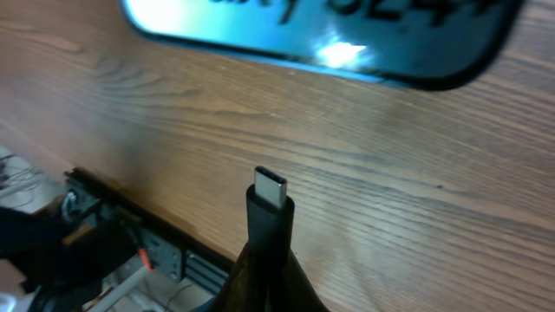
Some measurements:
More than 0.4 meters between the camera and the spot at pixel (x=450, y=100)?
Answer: No
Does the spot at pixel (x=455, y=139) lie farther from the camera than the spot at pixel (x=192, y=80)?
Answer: No
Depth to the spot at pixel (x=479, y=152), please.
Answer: About 0.192 meters
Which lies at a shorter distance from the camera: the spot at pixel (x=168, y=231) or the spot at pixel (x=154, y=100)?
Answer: The spot at pixel (x=154, y=100)
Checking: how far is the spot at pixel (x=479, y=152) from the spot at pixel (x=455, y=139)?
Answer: About 0.018 meters
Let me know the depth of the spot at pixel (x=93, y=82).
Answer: About 0.355 meters
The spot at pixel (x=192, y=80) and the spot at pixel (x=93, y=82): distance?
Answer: About 0.166 meters
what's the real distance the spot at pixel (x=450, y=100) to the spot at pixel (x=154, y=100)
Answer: About 0.285 meters
